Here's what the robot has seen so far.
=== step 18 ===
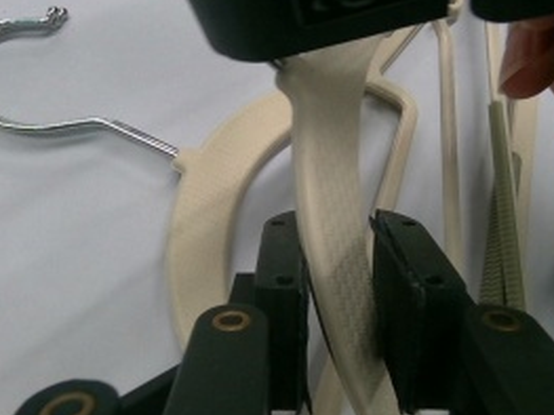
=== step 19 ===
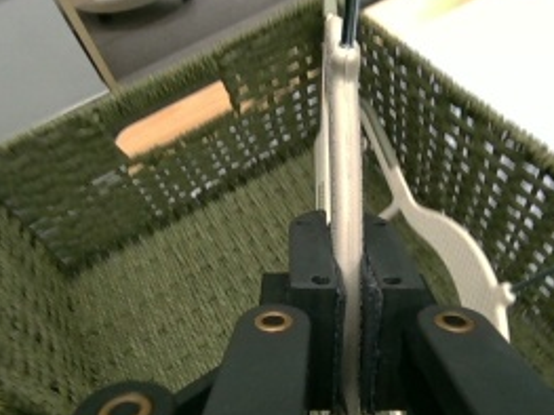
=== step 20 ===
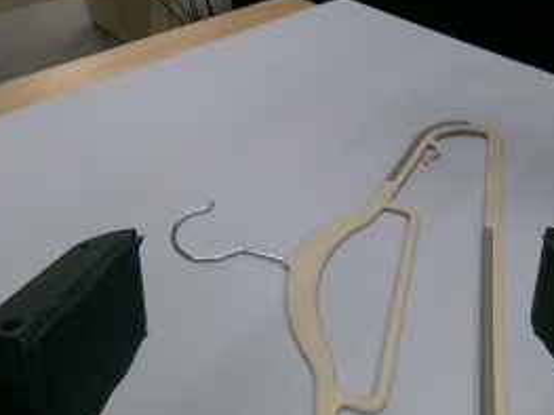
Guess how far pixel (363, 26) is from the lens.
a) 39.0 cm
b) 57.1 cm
b) 57.1 cm
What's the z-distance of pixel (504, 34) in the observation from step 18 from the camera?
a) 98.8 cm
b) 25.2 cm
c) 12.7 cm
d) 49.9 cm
b) 25.2 cm
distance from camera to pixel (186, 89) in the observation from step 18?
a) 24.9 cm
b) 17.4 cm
b) 17.4 cm
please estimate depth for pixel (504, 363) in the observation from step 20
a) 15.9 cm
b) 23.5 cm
b) 23.5 cm
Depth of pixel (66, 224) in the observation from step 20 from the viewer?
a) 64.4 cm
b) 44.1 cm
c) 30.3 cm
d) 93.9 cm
c) 30.3 cm
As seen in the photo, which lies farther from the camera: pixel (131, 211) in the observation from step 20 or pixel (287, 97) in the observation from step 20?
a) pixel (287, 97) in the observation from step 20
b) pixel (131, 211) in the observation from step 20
a) pixel (287, 97) in the observation from step 20
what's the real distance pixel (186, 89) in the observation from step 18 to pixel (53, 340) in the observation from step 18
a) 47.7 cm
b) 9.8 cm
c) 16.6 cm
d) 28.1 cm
b) 9.8 cm
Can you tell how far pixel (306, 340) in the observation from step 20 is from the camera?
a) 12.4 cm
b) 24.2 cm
b) 24.2 cm
